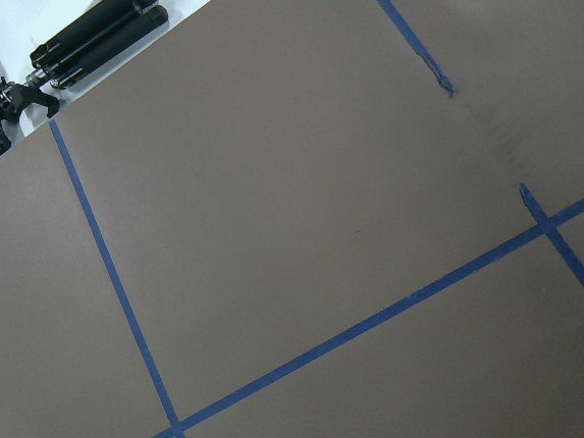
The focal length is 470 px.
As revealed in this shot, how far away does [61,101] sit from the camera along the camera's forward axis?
2.361 ft

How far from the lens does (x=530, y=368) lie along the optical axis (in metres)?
0.402

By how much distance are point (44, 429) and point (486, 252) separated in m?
0.509

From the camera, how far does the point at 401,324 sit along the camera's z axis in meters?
0.437

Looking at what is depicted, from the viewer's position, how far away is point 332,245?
0.466m

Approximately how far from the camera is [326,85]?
49.2 cm

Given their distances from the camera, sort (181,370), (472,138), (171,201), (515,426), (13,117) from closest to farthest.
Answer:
(515,426), (472,138), (181,370), (171,201), (13,117)

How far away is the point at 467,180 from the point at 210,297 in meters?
0.279

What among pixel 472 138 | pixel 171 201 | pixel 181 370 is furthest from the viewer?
pixel 171 201

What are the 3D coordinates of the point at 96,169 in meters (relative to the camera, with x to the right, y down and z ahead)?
(-0.233, -0.059, 0.562)

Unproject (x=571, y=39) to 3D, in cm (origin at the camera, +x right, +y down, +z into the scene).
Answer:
(25.3, -16.3, 42.9)

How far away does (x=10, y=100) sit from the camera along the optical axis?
0.696 m

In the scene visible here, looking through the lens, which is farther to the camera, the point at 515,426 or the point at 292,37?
the point at 292,37

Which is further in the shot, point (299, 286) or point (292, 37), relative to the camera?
point (292, 37)

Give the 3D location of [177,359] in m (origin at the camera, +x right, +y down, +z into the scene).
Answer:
(-0.119, 0.147, 0.496)

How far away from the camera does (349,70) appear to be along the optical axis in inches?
19.18

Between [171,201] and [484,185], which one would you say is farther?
[171,201]

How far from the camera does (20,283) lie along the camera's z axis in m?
0.570

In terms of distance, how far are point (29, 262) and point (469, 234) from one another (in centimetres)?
50.1

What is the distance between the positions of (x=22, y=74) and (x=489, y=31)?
69.3 centimetres

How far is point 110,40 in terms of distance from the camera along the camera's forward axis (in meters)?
0.677

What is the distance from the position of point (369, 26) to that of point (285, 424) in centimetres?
40.5

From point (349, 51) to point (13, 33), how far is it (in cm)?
60.7
